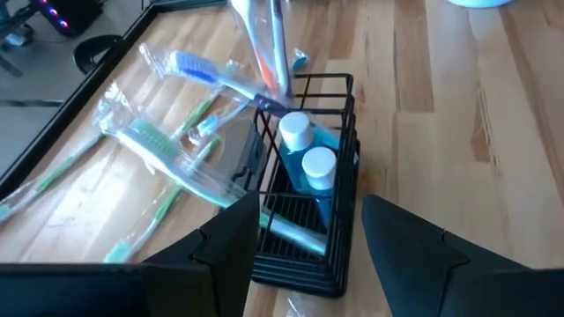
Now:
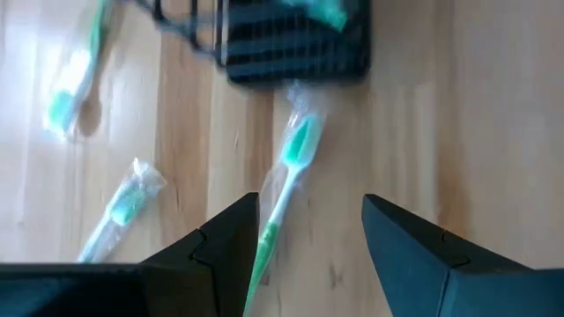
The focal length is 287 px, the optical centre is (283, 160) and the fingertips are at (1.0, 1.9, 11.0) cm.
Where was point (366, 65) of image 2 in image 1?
[343, 286]
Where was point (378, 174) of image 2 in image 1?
out of view
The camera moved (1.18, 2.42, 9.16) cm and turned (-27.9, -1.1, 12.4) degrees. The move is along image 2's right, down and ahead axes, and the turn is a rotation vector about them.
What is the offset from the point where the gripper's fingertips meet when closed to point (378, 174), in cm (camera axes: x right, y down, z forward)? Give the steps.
Same point in image 1: out of view, so can't triangulate
Depth ≈ 15.5 cm
Right of the camera = (x − centre x) × depth / focal length = (378 − 283) × 15.5 / 287 = 5.1 cm
Down from the camera = (y − centre y) × depth / focal length = (174 − 160) × 15.5 / 287 = 0.8 cm
From the fingertips = (right, down, depth) − fingertips = (5.1, 0.8, 15.5) − (1.0, 1.9, 11.0) = (4.1, -1.1, 4.5) cm
Between the fingers? no
